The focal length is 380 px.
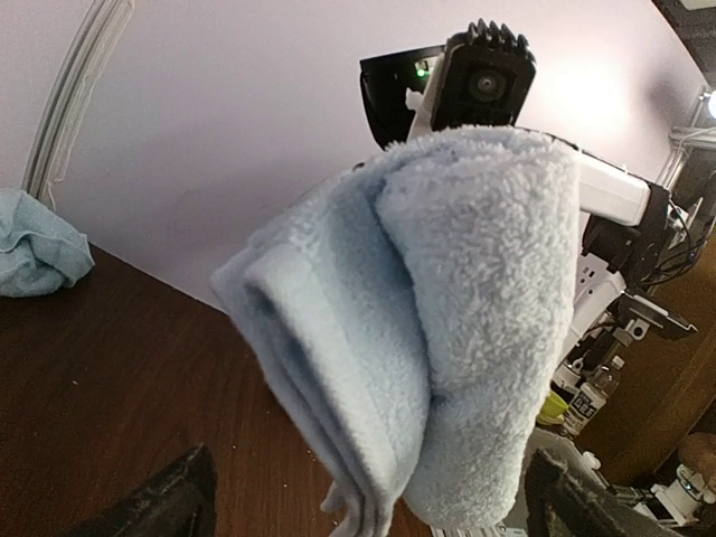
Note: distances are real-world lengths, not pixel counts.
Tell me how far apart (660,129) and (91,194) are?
3.401 ft

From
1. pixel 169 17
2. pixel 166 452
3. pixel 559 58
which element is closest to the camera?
pixel 166 452

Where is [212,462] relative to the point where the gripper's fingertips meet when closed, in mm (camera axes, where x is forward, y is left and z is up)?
(0, 46, 0)

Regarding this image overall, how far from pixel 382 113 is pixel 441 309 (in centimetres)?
17.6

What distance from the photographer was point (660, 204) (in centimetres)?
33.0

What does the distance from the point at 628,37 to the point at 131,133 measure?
2.832ft

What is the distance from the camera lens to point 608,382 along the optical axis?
793 mm

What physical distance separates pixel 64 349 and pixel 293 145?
1.298ft

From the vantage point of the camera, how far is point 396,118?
0.221 meters

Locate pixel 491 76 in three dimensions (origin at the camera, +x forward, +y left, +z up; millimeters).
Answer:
(127, -48, 79)

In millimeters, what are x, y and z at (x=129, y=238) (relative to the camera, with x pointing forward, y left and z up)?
(521, 384, 66)

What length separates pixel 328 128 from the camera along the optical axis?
1.664ft

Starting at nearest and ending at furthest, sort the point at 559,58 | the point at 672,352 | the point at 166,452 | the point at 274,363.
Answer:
the point at 274,363 → the point at 166,452 → the point at 559,58 → the point at 672,352

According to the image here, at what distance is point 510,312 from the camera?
0.286 ft

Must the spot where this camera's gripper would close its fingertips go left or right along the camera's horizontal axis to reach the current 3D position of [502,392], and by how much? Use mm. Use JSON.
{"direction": "right", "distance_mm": 37}

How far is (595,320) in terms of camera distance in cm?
40.7

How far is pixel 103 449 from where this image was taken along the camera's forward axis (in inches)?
8.90

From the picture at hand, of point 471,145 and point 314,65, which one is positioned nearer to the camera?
point 471,145

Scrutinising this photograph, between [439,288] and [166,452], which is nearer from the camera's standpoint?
[439,288]

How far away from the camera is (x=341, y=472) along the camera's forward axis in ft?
0.295

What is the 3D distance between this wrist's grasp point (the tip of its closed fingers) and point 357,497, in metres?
0.010

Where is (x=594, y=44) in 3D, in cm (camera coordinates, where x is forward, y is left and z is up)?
(47.7, -38.9, 40.3)

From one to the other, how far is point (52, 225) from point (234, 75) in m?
0.317

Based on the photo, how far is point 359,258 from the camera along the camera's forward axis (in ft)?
0.287

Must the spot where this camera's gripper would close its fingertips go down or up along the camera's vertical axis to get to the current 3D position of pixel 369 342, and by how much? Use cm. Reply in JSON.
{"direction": "up", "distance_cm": 3.8}

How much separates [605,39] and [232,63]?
0.620 meters

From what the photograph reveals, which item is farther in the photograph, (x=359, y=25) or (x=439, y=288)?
(x=359, y=25)
